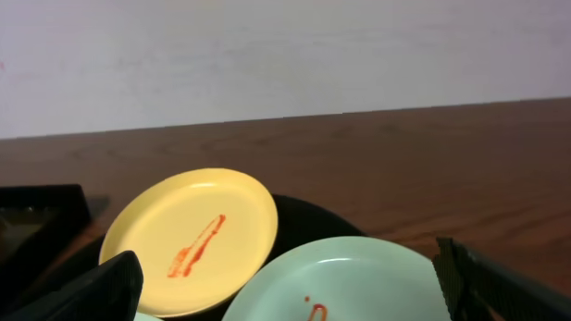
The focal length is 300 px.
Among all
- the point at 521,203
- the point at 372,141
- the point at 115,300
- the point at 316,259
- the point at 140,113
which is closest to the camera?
the point at 115,300

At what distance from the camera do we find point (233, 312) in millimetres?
235

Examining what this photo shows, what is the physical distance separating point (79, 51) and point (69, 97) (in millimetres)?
113

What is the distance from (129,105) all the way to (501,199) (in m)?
0.664

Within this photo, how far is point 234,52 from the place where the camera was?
0.547 metres

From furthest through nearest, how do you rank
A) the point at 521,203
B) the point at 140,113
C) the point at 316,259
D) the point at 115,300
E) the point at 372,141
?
the point at 140,113 > the point at 372,141 > the point at 521,203 > the point at 316,259 > the point at 115,300

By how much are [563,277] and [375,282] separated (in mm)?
160

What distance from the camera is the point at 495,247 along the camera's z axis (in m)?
0.292

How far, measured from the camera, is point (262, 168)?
46.1cm

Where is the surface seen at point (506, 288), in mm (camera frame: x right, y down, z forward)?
(49, 29, 67)

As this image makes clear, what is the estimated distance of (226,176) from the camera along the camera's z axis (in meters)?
0.380

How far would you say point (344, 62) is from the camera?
0.543m

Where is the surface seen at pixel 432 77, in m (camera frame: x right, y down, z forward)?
(0.271, -0.153, 0.554)

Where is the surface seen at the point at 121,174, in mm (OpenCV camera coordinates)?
(-272, 23, 492)

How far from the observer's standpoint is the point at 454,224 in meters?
0.324

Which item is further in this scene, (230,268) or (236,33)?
(236,33)

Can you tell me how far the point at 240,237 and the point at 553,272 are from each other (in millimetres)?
287

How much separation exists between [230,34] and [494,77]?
486 mm

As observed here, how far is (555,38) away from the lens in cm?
51.5

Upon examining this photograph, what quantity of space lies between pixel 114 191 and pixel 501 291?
488mm

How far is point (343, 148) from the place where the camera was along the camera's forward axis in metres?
0.490

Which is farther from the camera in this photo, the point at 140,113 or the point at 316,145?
the point at 140,113

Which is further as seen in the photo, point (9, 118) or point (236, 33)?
point (9, 118)
